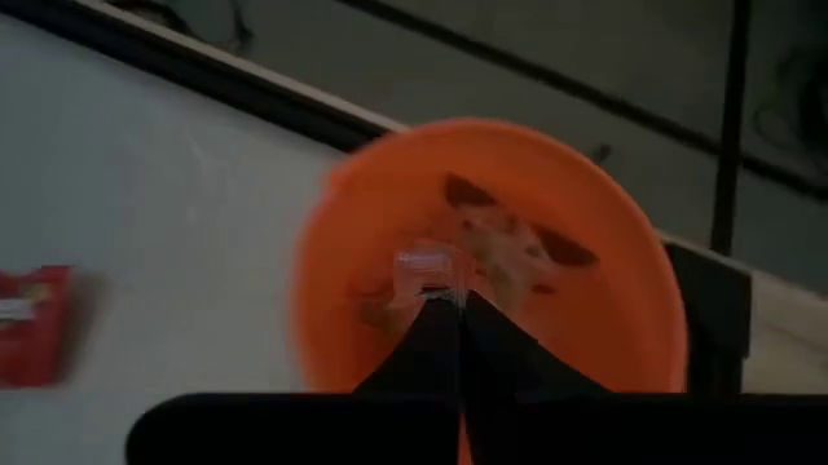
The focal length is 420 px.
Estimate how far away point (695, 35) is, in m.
1.662
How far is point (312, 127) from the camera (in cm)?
29.0
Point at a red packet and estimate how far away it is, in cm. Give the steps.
Location: (32, 292)
Opposite edges: (34, 271), (34, 385)
Size in pixels = 385 - 271 = 114 px
Physical size: about 5.8 cm
Depth = focal length * physical size / size in pixels = 420 * 5.8 / 114 = 21.4 cm
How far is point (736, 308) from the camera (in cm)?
27.7
